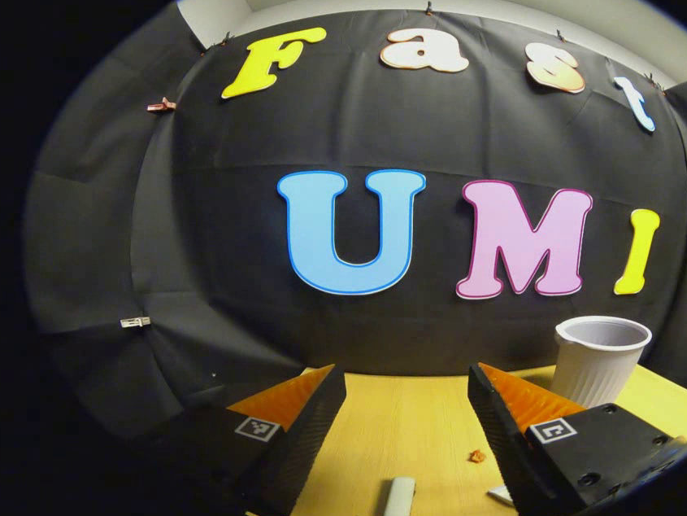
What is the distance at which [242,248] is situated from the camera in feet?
1.843

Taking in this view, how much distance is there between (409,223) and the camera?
0.477 meters

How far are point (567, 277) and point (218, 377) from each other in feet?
3.251

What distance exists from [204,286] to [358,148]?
529mm

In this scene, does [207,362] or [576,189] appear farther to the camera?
[207,362]

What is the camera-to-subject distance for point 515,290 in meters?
0.461

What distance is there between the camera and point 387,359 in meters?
0.581

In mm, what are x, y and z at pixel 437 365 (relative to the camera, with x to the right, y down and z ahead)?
(216, 301, 556)

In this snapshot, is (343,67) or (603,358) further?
(343,67)

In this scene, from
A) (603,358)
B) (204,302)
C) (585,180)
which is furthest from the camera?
(204,302)

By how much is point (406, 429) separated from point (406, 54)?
96.0cm

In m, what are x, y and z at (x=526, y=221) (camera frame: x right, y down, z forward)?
(0.367, -0.084, 0.428)

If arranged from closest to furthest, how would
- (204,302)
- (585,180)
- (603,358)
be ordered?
(603,358) < (585,180) < (204,302)

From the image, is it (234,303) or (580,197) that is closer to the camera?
(580,197)

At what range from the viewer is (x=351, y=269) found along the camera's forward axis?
0.512 metres

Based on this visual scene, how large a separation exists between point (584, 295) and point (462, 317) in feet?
1.075

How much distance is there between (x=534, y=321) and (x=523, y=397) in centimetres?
55.6

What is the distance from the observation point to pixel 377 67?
1.497 ft

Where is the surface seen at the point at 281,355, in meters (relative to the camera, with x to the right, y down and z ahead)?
(-0.179, 0.293, 0.648)

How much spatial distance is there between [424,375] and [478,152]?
1.999 feet

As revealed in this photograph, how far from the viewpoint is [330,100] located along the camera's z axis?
1.579 feet

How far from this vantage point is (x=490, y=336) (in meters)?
0.505

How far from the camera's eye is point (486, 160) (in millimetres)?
432
